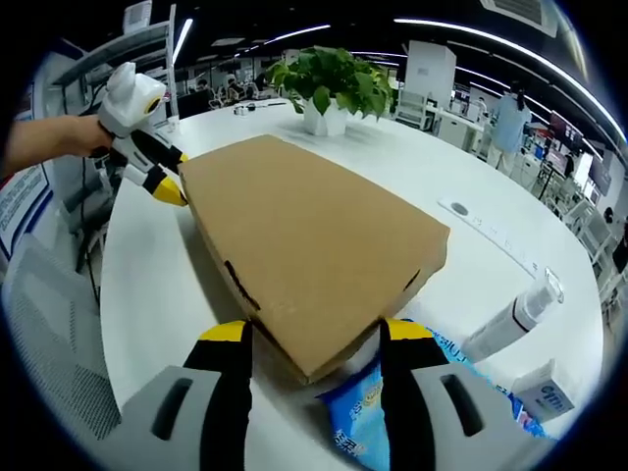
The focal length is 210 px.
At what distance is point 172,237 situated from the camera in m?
0.254

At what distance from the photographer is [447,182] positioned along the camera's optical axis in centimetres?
41.5

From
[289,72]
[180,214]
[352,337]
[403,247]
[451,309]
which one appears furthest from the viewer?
[289,72]

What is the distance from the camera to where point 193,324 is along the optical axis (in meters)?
0.168

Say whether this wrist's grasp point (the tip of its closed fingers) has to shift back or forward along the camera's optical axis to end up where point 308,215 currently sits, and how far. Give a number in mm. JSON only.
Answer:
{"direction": "forward", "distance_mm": 22}

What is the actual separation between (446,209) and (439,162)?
10.70 inches

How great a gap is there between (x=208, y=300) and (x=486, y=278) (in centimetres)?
35.5

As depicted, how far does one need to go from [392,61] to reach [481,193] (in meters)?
6.209

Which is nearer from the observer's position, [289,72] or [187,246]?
[187,246]

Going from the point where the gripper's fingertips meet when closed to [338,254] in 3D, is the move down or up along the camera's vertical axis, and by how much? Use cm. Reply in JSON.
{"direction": "up", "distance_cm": 4.2}

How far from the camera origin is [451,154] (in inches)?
23.55

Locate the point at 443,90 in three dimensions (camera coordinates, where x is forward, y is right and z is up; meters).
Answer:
(3.514, 3.194, 3.521)

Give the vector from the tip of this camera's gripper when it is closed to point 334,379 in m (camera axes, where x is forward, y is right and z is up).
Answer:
(0.013, 0.005, -0.068)

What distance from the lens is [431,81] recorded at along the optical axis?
11.655 ft

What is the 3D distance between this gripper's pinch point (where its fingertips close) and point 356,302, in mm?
35

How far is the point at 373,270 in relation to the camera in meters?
0.114

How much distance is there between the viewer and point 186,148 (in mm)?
556

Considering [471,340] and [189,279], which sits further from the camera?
[189,279]

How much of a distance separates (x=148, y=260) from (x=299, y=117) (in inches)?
32.69

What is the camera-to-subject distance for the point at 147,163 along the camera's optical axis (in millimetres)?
176

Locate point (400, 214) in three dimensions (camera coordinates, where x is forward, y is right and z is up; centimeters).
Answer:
(15.1, 6.7, 1.4)

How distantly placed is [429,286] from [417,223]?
11.2 centimetres

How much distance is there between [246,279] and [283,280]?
2.1cm

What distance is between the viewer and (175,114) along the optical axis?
140.7cm

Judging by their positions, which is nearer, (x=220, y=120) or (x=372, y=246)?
(x=372, y=246)

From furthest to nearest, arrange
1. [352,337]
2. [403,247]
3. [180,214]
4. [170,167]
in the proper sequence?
[180,214]
[170,167]
[403,247]
[352,337]

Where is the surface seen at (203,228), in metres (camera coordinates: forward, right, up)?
(0.148, -0.088, 0.003)
